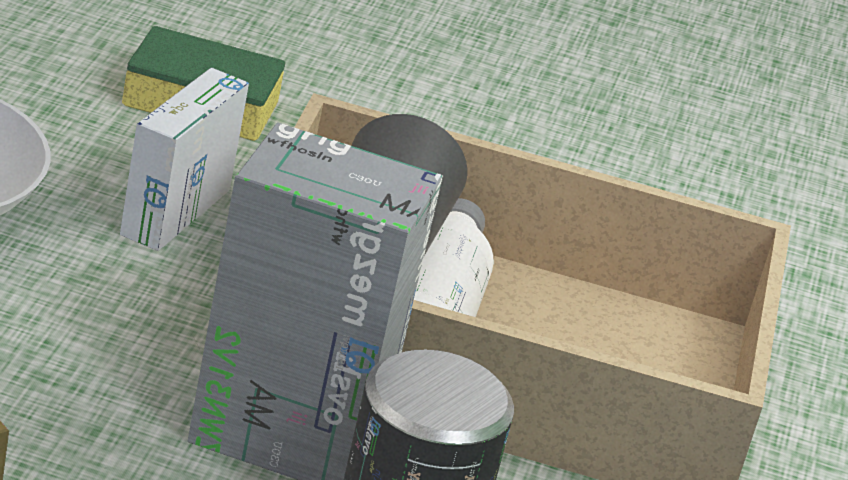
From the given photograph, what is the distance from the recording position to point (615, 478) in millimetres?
1333

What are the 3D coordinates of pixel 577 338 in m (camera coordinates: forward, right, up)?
(1.445, 0.091, -0.059)

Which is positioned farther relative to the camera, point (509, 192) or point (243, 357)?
point (509, 192)

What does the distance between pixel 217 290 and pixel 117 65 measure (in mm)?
417

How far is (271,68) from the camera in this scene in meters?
1.589

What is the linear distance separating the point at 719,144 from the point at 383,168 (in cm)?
50.7

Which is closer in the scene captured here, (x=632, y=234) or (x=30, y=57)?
(x=632, y=234)

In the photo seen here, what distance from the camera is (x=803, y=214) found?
5.349ft

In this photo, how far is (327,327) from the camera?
1.231 metres

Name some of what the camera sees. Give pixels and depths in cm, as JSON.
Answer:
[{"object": "sponge", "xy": [189, 59], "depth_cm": 157.8}]

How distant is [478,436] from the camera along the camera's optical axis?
116.4cm

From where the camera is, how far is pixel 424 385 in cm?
118.7

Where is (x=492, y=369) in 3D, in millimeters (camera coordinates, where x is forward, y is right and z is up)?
(1315, 37, -70)

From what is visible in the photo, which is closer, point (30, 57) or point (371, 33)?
point (30, 57)

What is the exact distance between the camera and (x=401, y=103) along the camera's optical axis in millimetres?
1651

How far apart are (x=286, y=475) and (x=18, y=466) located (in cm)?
14.0

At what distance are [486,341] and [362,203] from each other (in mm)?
140

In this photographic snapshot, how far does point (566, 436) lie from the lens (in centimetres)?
132.6
